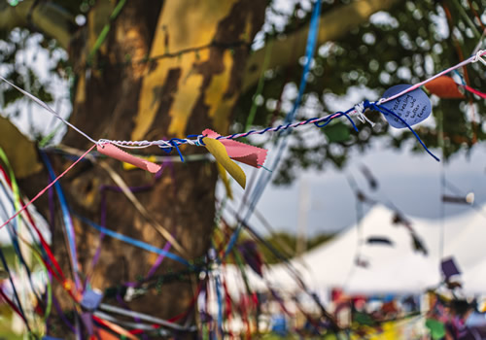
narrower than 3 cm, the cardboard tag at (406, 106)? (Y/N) N.
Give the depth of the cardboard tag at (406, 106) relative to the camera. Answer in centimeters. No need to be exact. About 91 cm.
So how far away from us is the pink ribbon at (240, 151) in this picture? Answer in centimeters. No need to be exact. About 88 cm.
